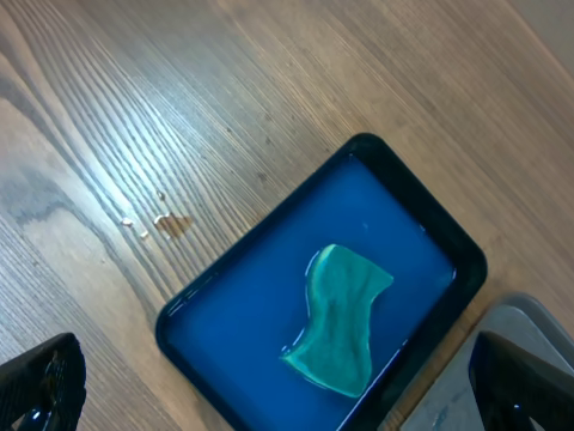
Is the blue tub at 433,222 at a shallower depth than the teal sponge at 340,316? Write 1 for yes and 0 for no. 0
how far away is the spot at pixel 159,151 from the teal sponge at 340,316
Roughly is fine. 22 cm
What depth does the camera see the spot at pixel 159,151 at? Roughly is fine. 35 cm
